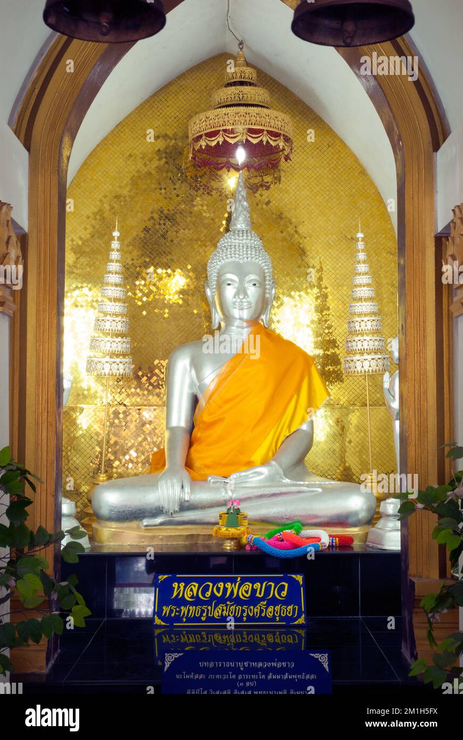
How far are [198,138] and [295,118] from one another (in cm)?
109

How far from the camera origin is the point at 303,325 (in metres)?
6.84

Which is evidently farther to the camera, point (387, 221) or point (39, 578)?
point (387, 221)

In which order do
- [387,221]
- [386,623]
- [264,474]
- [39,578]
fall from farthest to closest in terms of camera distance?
[387,221] → [264,474] → [386,623] → [39,578]

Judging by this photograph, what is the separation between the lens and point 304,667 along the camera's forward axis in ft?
10.7

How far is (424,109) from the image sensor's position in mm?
3918

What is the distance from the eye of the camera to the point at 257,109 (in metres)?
5.79

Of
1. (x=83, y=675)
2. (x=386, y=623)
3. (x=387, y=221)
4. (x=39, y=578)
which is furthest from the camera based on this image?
(x=387, y=221)

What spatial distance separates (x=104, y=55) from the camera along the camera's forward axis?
4.00m

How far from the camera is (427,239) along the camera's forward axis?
392cm

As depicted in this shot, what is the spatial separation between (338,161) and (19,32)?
3541mm

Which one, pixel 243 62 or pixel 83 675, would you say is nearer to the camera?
pixel 83 675

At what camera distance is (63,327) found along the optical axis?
4062 millimetres

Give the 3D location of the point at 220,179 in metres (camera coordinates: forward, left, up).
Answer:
(6.86, 0.09, 1.49)

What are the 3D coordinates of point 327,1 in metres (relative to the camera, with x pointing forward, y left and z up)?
(2.49, -0.27, 1.05)

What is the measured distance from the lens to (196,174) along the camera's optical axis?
6.83m

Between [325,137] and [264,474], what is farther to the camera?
[325,137]

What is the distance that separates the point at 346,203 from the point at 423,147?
2.87 metres

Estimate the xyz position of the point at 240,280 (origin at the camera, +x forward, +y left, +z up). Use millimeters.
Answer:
(6055, -63, 620)

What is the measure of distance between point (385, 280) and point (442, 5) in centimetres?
326

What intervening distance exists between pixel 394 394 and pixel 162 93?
10.5 feet

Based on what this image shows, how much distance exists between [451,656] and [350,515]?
2.29m

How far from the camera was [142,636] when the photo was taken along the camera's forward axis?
4207mm
